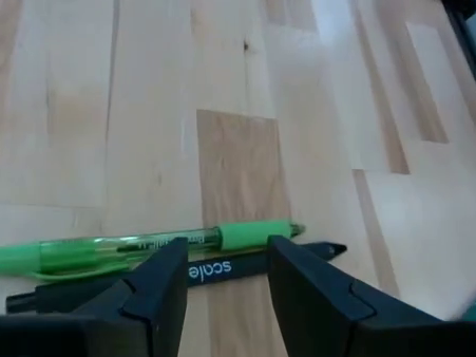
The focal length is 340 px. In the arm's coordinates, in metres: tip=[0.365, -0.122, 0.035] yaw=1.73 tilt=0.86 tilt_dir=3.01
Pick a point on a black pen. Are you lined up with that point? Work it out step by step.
Black pen: pixel (206, 271)
Where the gripper would land if lowered straight down: (198, 276)
Gap right in the picture ~ 0.003 m
Gap up in the picture ~ 0.002 m
Picture right, in the arm's axes = (cos(yaw), sin(yaw)) = (cos(1.73), sin(1.73)) = (-0.159, 0.987)
Picture up, in the arm's axes = (-sin(yaw), cos(yaw)) = (-0.987, -0.159)
Move = gap right * picture right + gap up * picture up = 0.003 * (-0.159, 0.987) + 0.002 * (-0.987, -0.159) = (-0.002, 0.003) m
New position = tip + move = (0.365, -0.122) + (-0.002, 0.003) = (0.363, -0.119) m
Length of the move = sqrt((-0.002)**2 + 0.003**2) = 0.004 m
Lined up (within 0.02 m)? 0.004 < 0.02, so yes
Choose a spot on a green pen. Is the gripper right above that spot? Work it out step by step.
Green pen: pixel (122, 248)
Where the gripper would land if lowered straight down: (198, 276)
Gap right in the picture ~ -0.031 m
Gap up in the picture ~ 0.010 m
Picture right, in the arm's axes = (cos(yaw), sin(yaw)) = (cos(1.73), sin(1.73)) = (-0.159, 0.987)
Picture up, in the arm's axes = (-sin(yaw), cos(yaw)) = (-0.987, -0.159)
Move = gap right * picture right + gap up * picture up = -0.031 * (-0.159, 0.987) + 0.010 * (-0.987, -0.159) = (-0.005, -0.032) m
New position = tip + move = (0.365, -0.122) + (-0.005, -0.032) = (0.360, -0.154) m
Length of the move = sqrt((-0.005)**2 + (-0.032)**2) = 0.032 m
Lined up (within 0.02 m)? 0.032 >= 0.02, so no
